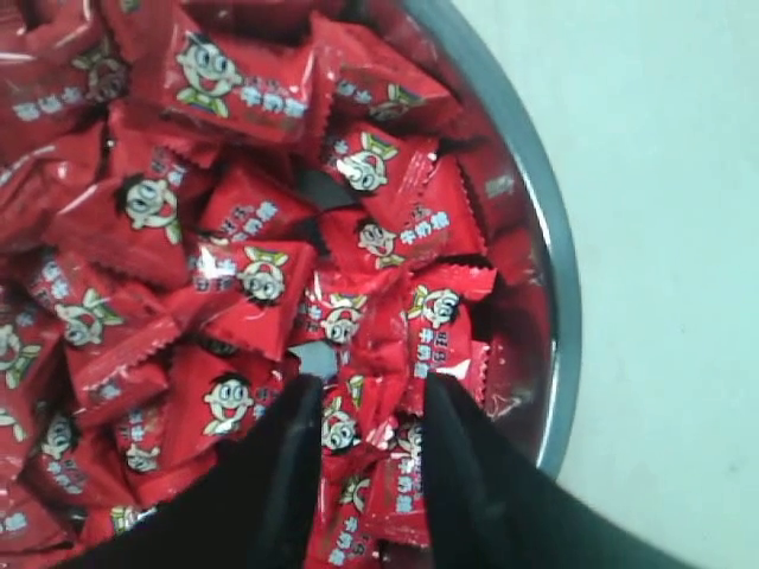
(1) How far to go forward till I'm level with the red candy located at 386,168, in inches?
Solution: Roughly 1.9 inches ahead of the tips.
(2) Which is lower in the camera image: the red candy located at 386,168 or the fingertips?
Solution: In the camera image, the fingertips appear lower than the red candy located at 386,168.
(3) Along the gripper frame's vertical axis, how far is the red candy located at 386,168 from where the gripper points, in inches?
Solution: It's 1.6 inches up in the gripper's frame.
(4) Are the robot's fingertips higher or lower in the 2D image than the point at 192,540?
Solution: The robot's fingertips are higher in the 2D image.
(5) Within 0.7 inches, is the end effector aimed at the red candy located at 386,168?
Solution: No.
